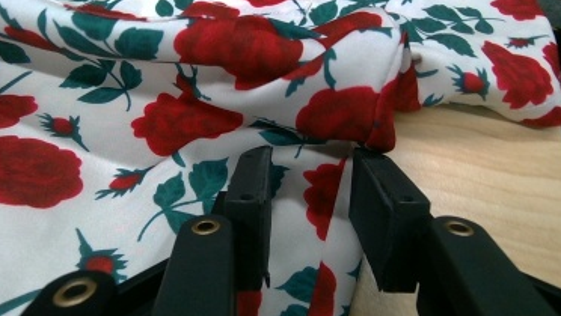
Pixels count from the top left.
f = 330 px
Q: is the camera less than 6.4 inches away from the printed cloth at (x=192, y=85)
[1] Yes [2] No
A: [1] Yes
Q: By how much does the camera's distance to the surface at (x=127, y=68) exceed its distance to the surface at (x=165, y=196)?
[1] 0.2 inches [2] 0.6 inches [3] 1.1 inches [4] 0.4 inches
A: [3] 1.1 inches
Q: Which is at a greater distance from the camera, the surface at (x=536, y=57) or the surface at (x=36, y=136)?
[1] the surface at (x=36, y=136) [2] the surface at (x=536, y=57)
A: [2] the surface at (x=536, y=57)
Q: Please identify which of the surface at (x=94, y=208) and the surface at (x=302, y=2) is nearest the camera.
[1] the surface at (x=302, y=2) [2] the surface at (x=94, y=208)
A: [2] the surface at (x=94, y=208)
Q: Measure how far the surface at (x=36, y=136) and the printed cloth at (x=192, y=85) are from each other.
[1] 2.5 inches [2] 0.6 inches [3] 1.3 inches [4] 0.3 inches
A: [1] 2.5 inches
Q: How far do you reckon the surface at (x=302, y=2) is from the surface at (x=127, y=68)?
[1] 3.6 inches [2] 7.2 inches
A: [1] 3.6 inches
